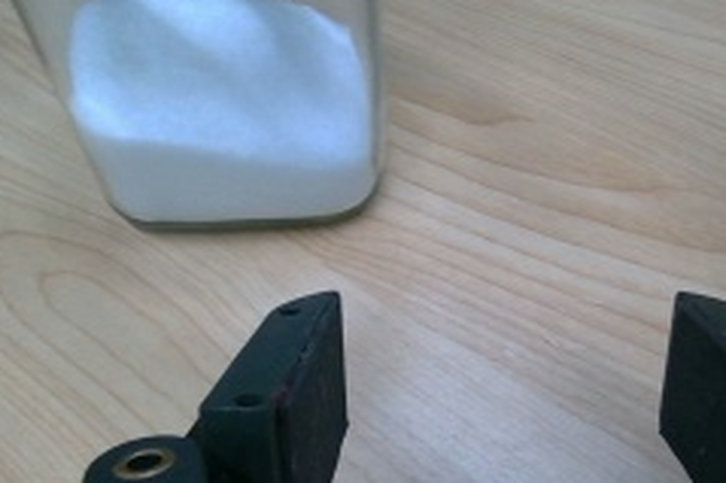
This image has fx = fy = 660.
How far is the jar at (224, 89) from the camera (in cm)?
13.9
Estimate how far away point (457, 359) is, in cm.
14.6
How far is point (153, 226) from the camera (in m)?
0.168
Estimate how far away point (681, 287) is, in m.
0.162
